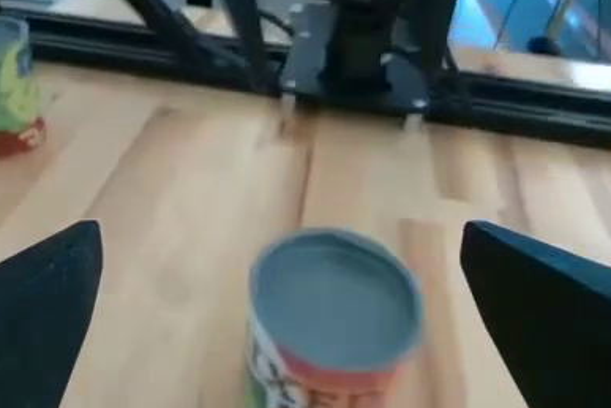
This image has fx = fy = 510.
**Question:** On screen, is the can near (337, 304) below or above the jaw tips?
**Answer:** below

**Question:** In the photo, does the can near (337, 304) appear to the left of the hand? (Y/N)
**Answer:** N

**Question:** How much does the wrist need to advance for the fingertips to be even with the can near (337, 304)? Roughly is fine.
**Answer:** 6 cm

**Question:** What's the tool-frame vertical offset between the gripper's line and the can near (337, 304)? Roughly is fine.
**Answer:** down by 6 cm

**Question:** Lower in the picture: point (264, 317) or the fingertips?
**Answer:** point (264, 317)

